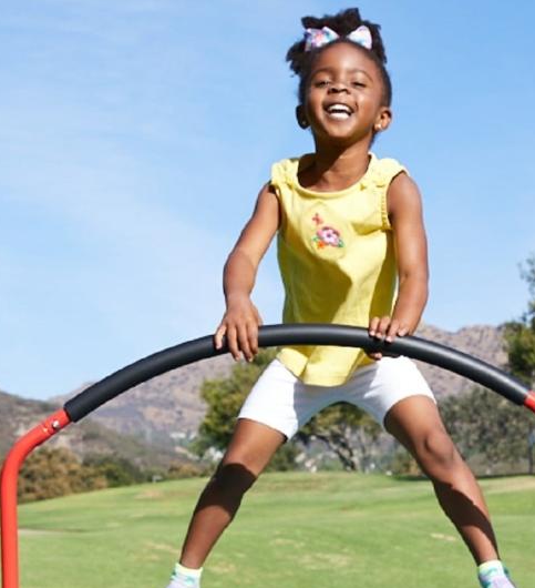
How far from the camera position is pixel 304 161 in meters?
4.06

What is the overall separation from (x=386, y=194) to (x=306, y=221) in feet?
0.82

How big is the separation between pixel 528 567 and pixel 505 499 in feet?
30.6

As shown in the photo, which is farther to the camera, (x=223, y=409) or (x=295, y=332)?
(x=223, y=409)

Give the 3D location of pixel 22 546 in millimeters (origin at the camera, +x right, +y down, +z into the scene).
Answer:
(-3096, 3180, 16479)

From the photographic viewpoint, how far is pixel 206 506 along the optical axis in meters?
3.86

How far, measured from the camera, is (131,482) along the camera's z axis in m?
55.0

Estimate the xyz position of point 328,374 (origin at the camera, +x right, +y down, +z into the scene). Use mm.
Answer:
(178, 234, 3818)

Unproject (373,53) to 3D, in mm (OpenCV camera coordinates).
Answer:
(319, -715, 3991)

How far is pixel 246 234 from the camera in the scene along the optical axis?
389 centimetres

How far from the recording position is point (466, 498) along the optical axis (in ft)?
12.5

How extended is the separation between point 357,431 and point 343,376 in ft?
178

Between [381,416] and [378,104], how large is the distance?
933mm

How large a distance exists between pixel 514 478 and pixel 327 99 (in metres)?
29.8

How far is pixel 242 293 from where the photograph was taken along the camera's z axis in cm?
363

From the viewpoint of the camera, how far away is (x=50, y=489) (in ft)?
159

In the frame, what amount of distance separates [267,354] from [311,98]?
39222mm

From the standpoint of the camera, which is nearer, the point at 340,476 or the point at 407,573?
the point at 407,573

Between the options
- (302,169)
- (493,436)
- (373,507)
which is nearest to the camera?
(302,169)

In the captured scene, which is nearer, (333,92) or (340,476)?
(333,92)

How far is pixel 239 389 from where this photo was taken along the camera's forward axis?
51.1 metres

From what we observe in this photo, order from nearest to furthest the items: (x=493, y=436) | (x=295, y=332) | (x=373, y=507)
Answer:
(x=295, y=332)
(x=373, y=507)
(x=493, y=436)

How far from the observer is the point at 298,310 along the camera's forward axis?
4037 mm
